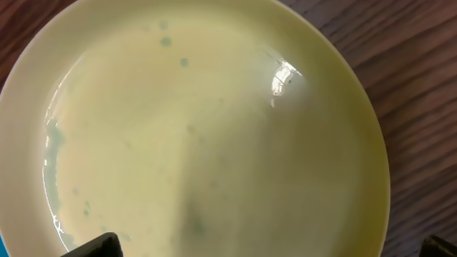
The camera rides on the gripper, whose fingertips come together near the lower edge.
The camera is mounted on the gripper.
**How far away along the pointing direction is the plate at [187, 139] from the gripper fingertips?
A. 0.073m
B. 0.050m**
A

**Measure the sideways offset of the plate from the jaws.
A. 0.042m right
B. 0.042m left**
B

